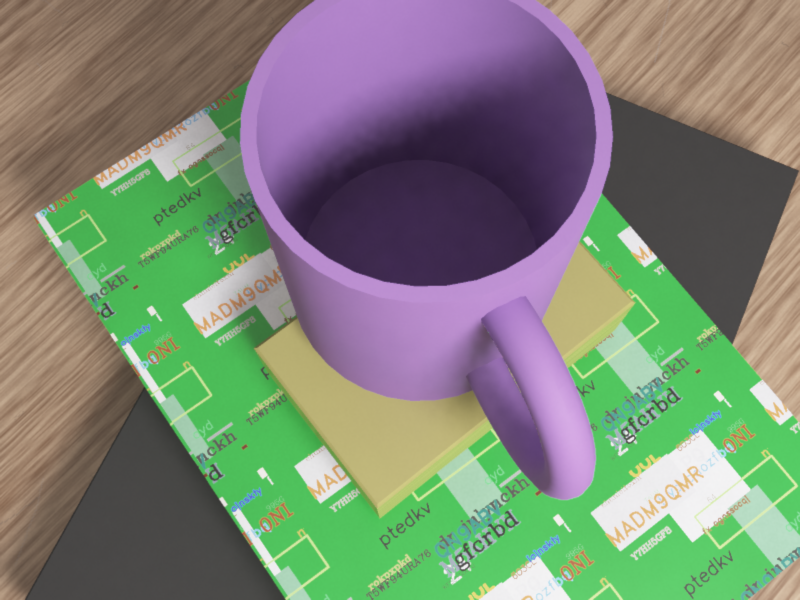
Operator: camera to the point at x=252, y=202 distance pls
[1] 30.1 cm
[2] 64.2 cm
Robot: 1
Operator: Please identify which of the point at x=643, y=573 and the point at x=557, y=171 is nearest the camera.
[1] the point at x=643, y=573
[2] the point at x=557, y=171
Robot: 2
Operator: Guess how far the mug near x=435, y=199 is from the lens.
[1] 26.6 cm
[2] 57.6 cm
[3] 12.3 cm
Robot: 1
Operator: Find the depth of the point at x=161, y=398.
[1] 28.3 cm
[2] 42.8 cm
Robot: 1
